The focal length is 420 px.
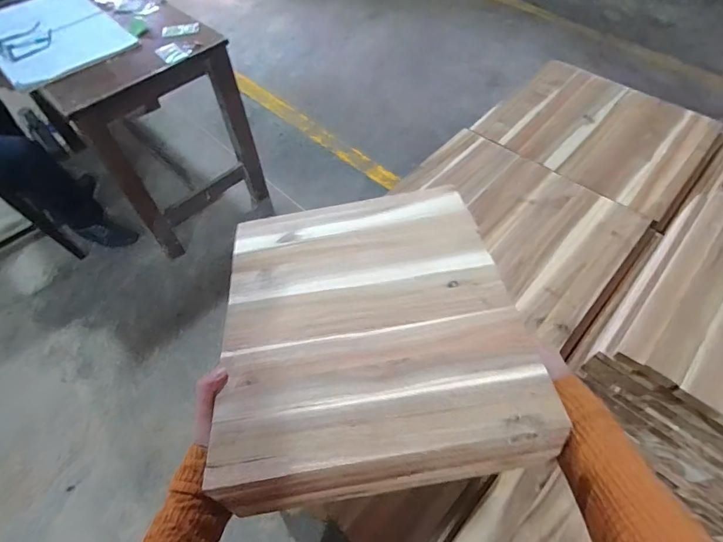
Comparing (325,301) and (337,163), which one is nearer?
(325,301)

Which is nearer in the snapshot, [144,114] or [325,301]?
[325,301]

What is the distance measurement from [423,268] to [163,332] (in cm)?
134.0

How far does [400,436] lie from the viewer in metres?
0.408

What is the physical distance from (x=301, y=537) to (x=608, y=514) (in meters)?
1.032

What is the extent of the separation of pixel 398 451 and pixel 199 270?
1.517 metres

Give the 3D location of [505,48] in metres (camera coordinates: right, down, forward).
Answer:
(0.795, -1.229, 2.308)

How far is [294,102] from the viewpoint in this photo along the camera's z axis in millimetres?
2353

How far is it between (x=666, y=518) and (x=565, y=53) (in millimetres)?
2470

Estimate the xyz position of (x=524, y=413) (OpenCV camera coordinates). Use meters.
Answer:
(0.155, 0.136, 0.399)

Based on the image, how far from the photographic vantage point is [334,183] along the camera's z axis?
1871 millimetres

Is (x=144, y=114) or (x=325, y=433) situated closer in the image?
(x=325, y=433)

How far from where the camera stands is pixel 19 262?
167.0 cm

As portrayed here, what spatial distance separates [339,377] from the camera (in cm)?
45.5

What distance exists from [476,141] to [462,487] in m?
0.656

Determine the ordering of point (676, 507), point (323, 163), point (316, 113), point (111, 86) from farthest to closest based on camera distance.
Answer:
point (316, 113) > point (323, 163) > point (111, 86) > point (676, 507)

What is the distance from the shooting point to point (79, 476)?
125.0cm

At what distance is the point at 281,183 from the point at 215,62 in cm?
55.8

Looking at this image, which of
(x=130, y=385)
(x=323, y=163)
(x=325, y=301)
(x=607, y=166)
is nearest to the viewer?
(x=325, y=301)

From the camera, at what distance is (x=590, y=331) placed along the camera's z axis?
0.637 meters

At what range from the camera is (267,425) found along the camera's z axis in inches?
16.79

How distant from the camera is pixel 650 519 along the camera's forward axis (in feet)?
1.114

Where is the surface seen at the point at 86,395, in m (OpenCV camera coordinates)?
(-0.942, 0.425, 1.433)
